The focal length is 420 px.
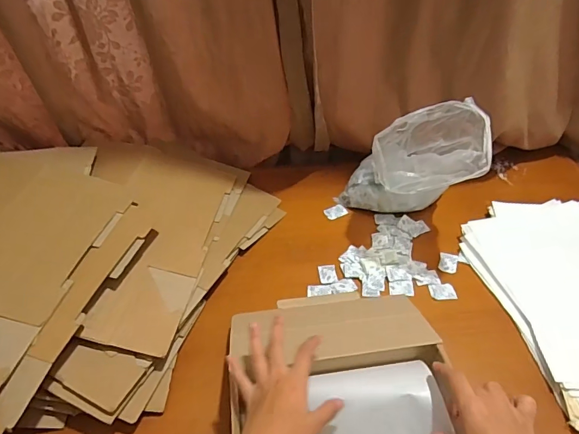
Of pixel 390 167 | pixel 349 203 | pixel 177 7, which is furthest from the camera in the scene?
pixel 349 203

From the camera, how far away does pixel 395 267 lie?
2.355 ft

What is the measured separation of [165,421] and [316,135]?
55.1 centimetres

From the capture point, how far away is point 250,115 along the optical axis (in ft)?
2.683

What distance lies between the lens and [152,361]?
57.7 centimetres

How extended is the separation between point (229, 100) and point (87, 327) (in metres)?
0.454

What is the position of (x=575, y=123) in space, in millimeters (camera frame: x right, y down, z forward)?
(597, -195, 874)

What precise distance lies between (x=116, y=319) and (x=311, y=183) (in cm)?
47.2

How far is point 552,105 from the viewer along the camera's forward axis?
2.726 ft

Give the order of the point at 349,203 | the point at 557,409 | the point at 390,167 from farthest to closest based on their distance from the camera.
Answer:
the point at 349,203 → the point at 390,167 → the point at 557,409

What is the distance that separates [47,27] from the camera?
68.1cm

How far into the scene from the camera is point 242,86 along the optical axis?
77.2 centimetres

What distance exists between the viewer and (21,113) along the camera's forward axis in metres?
0.832

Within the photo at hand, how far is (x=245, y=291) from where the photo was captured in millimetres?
704

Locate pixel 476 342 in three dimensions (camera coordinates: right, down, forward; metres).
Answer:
(0.284, 0.191, 0.636)

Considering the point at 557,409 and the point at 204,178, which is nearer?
the point at 557,409

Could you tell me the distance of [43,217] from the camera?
2.151 ft

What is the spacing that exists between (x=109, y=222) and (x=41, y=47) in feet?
1.031

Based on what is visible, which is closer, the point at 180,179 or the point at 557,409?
the point at 557,409

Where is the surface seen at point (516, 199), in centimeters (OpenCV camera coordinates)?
(44.9, -3.5, 82.9)

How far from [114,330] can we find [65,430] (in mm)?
140

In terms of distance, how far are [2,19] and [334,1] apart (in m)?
0.514

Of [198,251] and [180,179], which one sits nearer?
[198,251]
